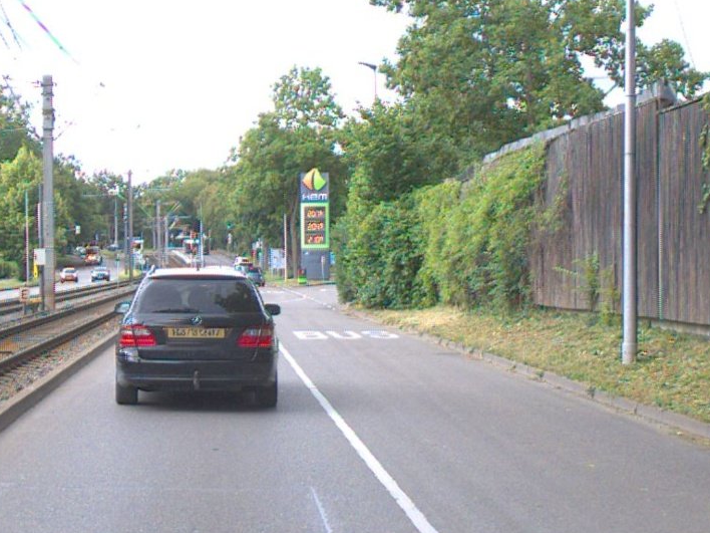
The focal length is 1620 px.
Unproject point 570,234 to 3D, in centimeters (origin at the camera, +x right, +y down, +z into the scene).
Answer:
(381, -54, 2911)

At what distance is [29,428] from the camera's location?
49.0 ft

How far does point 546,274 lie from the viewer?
103ft

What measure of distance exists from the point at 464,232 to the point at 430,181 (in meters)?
14.0

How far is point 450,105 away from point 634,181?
24.7 m

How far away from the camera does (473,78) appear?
4738 cm

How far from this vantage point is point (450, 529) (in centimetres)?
958

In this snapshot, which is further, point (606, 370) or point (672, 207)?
point (672, 207)

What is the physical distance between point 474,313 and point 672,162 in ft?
46.4

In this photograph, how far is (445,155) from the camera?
4889 cm

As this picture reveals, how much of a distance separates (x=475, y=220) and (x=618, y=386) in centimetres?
1632

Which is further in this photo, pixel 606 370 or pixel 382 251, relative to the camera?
pixel 382 251

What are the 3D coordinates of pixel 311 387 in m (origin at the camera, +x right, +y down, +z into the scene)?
(-0.55, 1.46, 20.40)

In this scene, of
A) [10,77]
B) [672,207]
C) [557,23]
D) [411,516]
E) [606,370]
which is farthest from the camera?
[10,77]

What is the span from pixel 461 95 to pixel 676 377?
108 feet

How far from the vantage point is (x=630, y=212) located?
72.3 ft

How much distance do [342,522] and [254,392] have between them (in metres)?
7.69

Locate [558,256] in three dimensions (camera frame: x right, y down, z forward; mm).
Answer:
(3715, -168, 30064)

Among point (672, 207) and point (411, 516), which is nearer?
point (411, 516)

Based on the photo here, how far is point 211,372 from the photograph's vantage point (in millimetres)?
16393

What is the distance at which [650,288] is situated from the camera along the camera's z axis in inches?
955

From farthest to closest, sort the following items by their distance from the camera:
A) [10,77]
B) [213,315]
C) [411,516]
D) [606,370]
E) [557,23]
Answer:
[10,77] > [557,23] > [606,370] > [213,315] > [411,516]

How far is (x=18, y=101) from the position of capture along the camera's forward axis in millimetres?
52983
